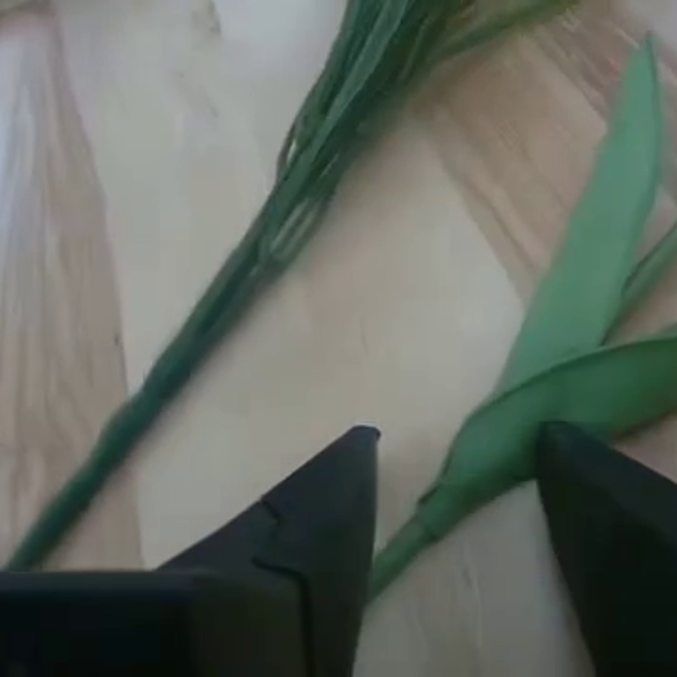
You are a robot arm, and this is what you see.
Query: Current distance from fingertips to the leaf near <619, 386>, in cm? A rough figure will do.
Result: 3
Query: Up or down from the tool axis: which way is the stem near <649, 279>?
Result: up
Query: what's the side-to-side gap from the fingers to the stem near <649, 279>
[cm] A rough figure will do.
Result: right by 3
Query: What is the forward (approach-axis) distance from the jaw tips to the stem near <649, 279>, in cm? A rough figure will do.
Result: 1
